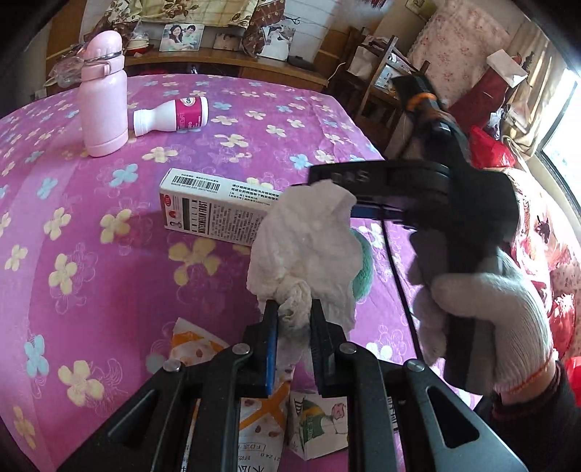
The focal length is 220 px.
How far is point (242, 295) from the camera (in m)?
0.173
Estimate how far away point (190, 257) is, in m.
0.175
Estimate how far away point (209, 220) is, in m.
0.170
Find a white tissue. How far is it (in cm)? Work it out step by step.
Location: (305, 254)
Opposite edges: (249, 266), (352, 280)
Span in the image = sqrt((352 - 249)**2 + (280 - 266)**2) = 104 px
True span ~ 5.7 cm
Distance = focal length * true span / span in the image = 220 * 5.7 / 104 = 12.1 cm
